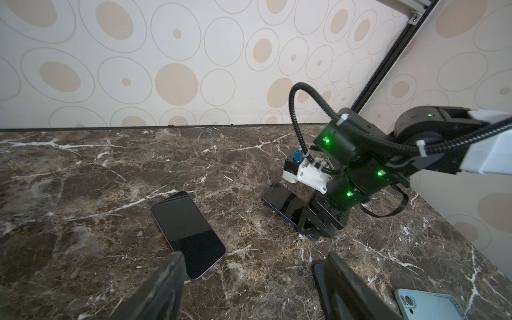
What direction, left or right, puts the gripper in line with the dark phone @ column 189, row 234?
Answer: Left.
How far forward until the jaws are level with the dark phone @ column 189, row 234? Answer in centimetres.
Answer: 16.6 cm.
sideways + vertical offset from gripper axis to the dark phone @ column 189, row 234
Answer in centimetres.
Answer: Left 11.0 cm and down 16.1 cm.
